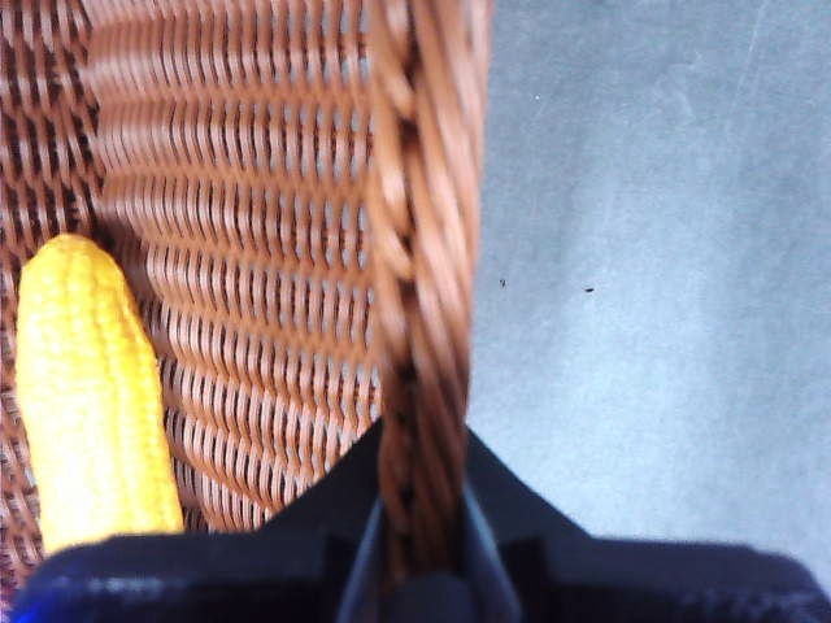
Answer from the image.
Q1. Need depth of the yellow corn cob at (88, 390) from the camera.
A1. The yellow corn cob at (88, 390) lies at roughly 0.200 m from the camera.

